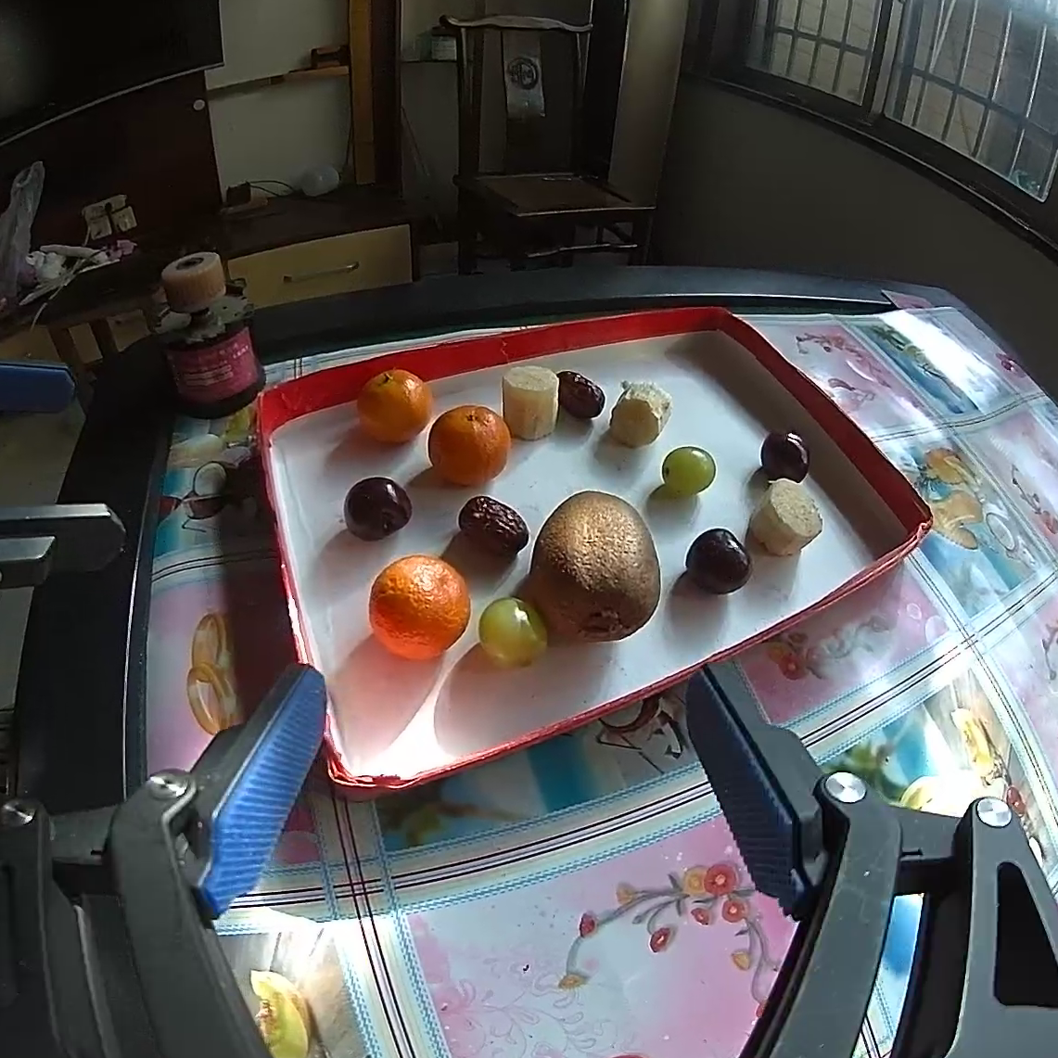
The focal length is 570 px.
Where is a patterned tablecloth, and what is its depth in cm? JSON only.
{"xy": [604, 915], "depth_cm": 15.1}
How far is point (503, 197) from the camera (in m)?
1.305
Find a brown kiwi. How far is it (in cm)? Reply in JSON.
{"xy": [596, 565], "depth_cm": 19.0}
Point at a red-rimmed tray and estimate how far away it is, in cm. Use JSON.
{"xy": [796, 385], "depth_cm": 30.3}
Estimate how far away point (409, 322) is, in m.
0.356
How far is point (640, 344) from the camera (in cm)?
33.8
